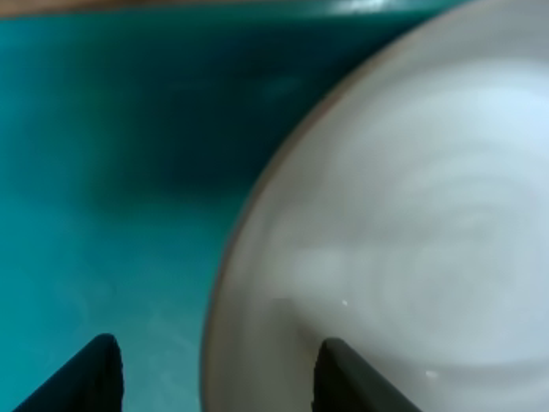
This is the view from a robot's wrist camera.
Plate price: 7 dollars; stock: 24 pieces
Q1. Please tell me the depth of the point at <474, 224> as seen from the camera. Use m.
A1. 0.118 m

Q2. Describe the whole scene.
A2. A round white dish with a thin brown rim fills the right side of the view, resting on a glossy teal surface. A strip of brown shows along the top edge, and two black gripper tips reach in from the bottom. The image is quite blurry.

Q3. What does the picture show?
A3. A blurry close-up of a round, glossy white dish with a brownish rim on a teal surface, with two dark gripper tips at the bottom edge.

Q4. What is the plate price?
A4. 7 dollars

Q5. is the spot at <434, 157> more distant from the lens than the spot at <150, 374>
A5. no

